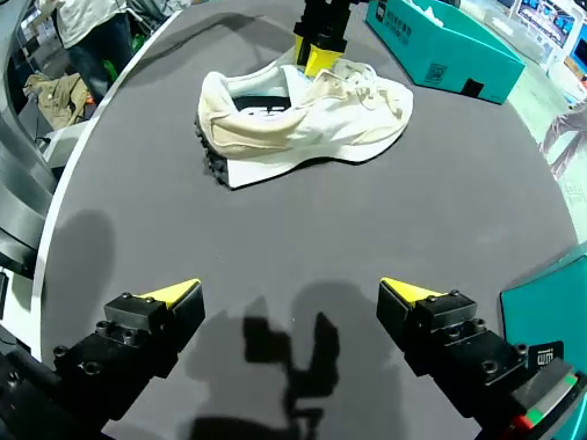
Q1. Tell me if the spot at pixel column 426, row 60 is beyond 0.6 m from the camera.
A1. no

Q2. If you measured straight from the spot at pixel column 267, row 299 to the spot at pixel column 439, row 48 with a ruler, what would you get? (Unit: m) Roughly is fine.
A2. 0.48 m

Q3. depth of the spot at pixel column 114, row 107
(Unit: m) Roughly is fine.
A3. 0.34 m

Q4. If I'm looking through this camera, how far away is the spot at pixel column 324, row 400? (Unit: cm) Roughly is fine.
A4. 18 cm

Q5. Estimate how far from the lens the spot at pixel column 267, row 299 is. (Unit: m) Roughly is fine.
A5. 0.23 m

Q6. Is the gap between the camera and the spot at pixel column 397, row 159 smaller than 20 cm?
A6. no

